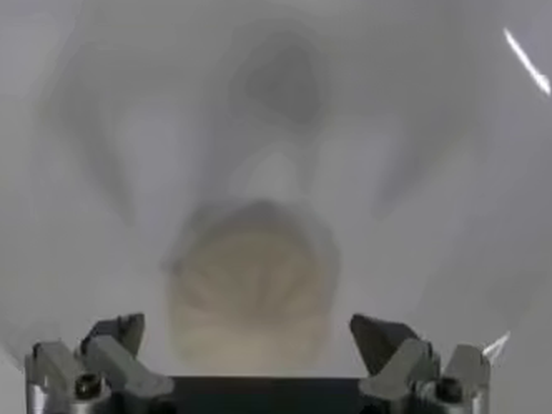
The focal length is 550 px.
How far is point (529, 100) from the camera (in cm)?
28.3
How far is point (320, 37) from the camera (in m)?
0.28
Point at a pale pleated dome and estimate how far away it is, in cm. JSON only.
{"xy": [251, 286], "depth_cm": 27.7}
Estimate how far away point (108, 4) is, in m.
0.26
